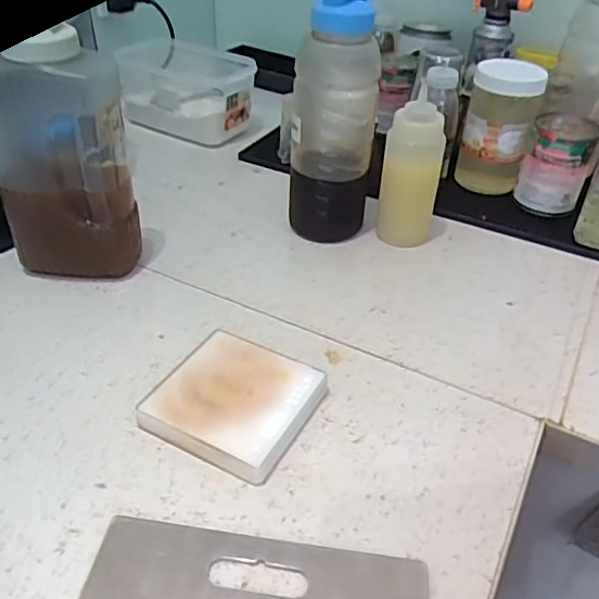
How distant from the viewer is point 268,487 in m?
0.473

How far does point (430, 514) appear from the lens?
461 millimetres

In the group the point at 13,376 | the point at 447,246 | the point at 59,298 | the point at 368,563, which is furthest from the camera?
the point at 447,246

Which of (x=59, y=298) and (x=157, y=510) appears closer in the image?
(x=157, y=510)

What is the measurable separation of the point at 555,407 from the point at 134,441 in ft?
1.221

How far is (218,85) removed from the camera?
2.830ft

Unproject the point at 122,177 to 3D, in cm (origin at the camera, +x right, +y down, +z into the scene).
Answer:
(-18.4, -12.7, 63.0)

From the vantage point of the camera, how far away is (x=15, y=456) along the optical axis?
0.483 metres

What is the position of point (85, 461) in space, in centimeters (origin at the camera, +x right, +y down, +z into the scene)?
(-17.0, 12.9, 48.3)

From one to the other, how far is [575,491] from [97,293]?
0.522 m

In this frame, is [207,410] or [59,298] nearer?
[207,410]

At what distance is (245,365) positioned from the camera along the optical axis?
54.4cm

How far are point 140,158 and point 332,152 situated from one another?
338 mm

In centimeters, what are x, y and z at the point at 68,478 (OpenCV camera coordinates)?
(-17.8, 13.8, 47.0)

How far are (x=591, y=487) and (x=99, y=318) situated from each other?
19.89 inches

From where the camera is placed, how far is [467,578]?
1.384 ft

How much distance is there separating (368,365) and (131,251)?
277 mm

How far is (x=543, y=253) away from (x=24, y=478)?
0.607 m

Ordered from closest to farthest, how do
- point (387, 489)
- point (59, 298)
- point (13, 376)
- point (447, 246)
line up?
point (387, 489), point (13, 376), point (59, 298), point (447, 246)

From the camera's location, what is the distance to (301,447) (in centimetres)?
50.6

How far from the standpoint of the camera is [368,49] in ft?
2.057

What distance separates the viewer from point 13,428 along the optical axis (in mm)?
506

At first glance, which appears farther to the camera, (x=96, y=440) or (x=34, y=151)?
(x=34, y=151)
